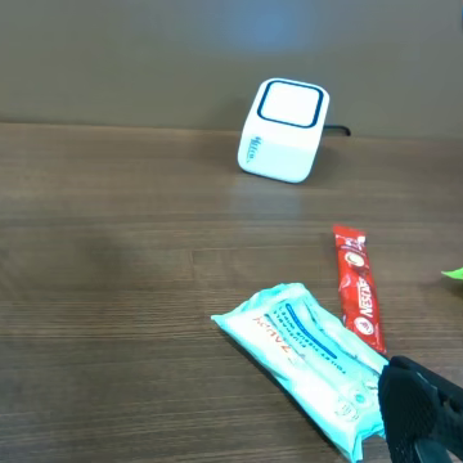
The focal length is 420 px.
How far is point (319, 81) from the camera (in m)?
0.595
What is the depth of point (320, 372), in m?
0.263
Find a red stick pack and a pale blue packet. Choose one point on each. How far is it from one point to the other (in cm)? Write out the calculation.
Red stick pack: pixel (358, 290), depth ≈ 34.9 cm
Pale blue packet: pixel (326, 367), depth ≈ 26.7 cm
Difference in the image plane ≈ 6.8 cm
Depth difference = 34.9 − 26.7 = 8.2 cm
Straight-line distance = √(difference in the image plane² + depth difference²) = √(6.8² + 8.2²) = 10.7 cm
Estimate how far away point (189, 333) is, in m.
0.312
